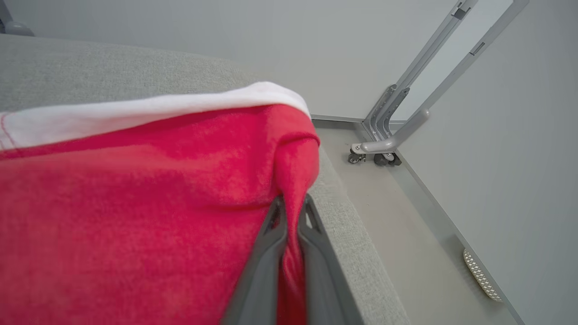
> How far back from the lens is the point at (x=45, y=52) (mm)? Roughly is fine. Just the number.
180
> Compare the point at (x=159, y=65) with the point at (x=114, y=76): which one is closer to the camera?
point at (x=114, y=76)
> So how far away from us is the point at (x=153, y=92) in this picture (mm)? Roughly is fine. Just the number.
190
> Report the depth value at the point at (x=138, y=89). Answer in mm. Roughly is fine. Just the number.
187
